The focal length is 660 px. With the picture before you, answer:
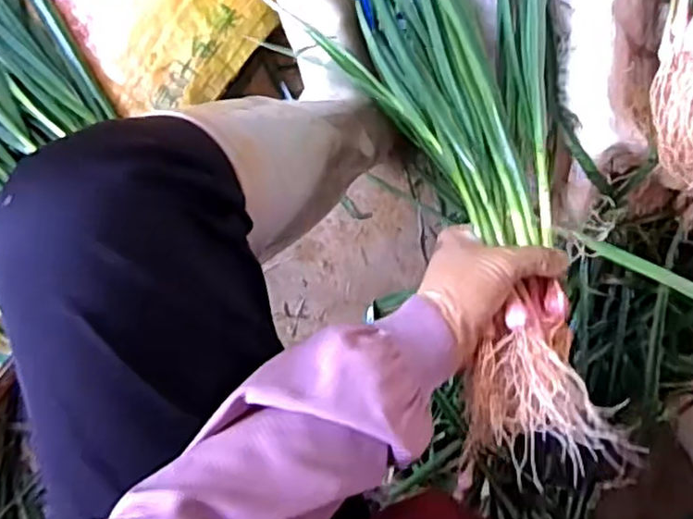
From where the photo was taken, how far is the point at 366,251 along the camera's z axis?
768 mm

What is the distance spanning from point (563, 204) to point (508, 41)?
0.476 feet

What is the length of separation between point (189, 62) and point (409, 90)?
27.9 cm

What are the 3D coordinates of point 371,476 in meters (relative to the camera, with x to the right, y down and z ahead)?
(0.015, 0.116, 0.400)

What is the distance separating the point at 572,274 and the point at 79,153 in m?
0.516

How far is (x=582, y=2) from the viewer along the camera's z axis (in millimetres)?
518

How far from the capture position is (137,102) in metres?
0.706

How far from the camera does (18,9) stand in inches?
27.76

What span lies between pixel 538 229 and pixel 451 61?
0.155 metres

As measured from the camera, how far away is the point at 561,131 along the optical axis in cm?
51.9

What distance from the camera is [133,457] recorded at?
37.3 cm

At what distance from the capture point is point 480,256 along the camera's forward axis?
44.4 cm

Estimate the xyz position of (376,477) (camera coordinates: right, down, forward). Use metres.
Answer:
(0.018, 0.118, 0.403)

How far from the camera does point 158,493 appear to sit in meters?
0.357

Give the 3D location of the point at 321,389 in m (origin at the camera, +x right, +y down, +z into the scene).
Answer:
(-0.013, 0.067, 0.383)

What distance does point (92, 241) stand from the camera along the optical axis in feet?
1.092
